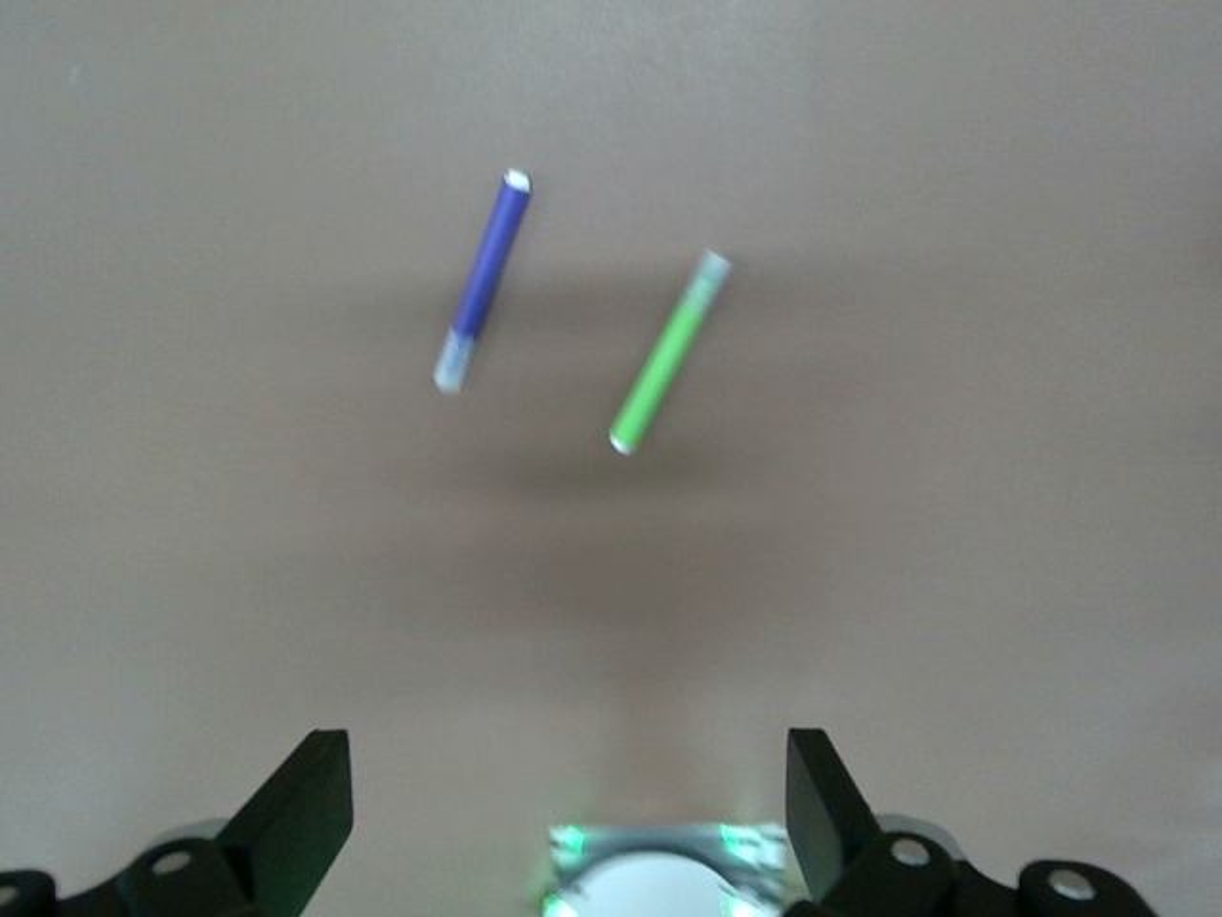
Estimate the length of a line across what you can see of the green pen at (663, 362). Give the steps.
Actual span ≈ 13.4 cm
Edges: (617, 450), (720, 256)
Span in pixels = √((720 - 617)² + (450 - 256)²) = 220 px
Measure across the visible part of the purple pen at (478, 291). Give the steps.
Actual span ≈ 13.9 cm
Edges: (443, 391), (522, 172)
Span in pixels = √((522 - 443)² + (391 - 172)²) = 233 px
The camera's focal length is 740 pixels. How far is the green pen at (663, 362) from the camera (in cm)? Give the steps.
Distance from the camera = focal length × actual span / span in pixels = 740 × 13.4 / 220 = 45.1 cm
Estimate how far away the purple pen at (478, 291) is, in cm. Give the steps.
Distance from the camera = focal length × actual span / span in pixels = 740 × 13.9 / 233 = 44.1 cm
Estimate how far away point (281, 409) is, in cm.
46.8
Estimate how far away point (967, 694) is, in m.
0.570
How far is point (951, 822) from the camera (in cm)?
63.1
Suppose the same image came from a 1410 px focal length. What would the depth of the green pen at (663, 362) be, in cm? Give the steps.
Distance from the camera = focal length × actual span / span in pixels = 1410 × 13.4 / 220 = 85.9 cm
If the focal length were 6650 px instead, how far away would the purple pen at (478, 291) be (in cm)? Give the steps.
Distance from the camera = focal length × actual span / span in pixels = 6650 × 13.9 / 233 = 396.7 cm
